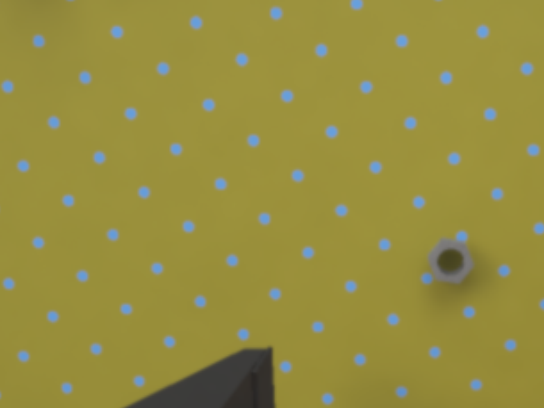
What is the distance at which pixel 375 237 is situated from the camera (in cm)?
15.1

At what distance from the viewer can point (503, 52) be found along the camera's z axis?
5.54 inches

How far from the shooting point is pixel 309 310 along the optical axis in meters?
0.157

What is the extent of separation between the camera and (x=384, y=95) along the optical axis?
0.148 m

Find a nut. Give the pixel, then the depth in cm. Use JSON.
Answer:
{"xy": [461, 269], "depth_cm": 14.3}

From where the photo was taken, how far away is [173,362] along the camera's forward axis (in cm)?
16.7

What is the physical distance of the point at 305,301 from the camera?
15.7 cm

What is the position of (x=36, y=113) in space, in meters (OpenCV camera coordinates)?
(-0.054, -0.021, 0.169)

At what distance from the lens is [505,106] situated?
14.1cm

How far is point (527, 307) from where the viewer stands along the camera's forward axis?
0.144 metres
